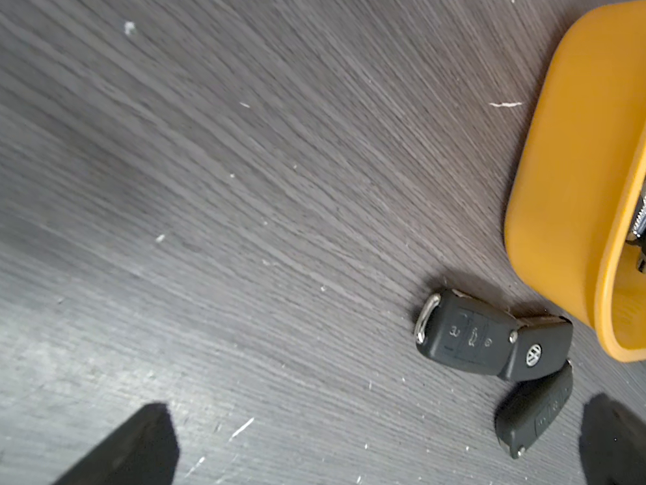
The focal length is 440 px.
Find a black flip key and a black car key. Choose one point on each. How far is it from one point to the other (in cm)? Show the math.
Black flip key: pixel (542, 346), depth ≈ 25.2 cm
Black car key: pixel (533, 405), depth ≈ 26.1 cm
Gap across the image ≈ 3.7 cm
Depth gap = 26.1 - 25.2 = 0.9 cm
Total distance = √(gap across the image² + depth gap²) = √(3.7² + 0.9²) = 3.8 cm
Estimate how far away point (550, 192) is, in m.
0.20
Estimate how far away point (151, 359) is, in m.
0.14
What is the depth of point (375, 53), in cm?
16.7
